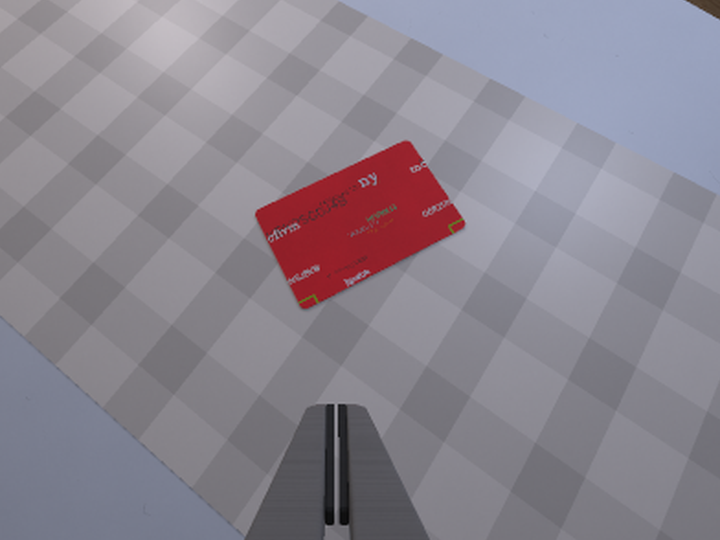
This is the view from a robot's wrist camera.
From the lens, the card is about 23.2 centimeters away.
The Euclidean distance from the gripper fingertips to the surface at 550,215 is 15.8 centimeters.
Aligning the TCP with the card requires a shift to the right.
